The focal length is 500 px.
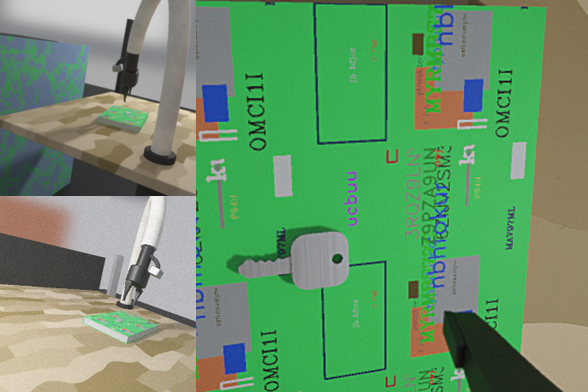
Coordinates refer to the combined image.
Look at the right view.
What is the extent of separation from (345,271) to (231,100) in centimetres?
7.2

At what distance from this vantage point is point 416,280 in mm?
197

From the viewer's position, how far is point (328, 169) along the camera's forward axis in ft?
0.572

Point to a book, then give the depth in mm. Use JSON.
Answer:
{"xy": [251, 162], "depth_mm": 165}

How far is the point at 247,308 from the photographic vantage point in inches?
6.91

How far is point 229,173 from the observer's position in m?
0.163

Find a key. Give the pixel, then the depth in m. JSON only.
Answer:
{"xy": [306, 260], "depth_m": 0.176}

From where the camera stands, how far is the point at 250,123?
16.2cm

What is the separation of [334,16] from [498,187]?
89mm

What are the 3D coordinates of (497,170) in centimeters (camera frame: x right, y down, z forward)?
(4.0, -1.0, 19.8)

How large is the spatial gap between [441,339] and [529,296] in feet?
0.196

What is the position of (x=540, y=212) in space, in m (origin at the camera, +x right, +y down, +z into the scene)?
(0.067, 0.008, 0.236)

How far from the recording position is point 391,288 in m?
0.194

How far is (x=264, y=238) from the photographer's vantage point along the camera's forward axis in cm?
17.2

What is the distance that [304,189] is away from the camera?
0.568 ft

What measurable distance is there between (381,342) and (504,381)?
0.384 feet
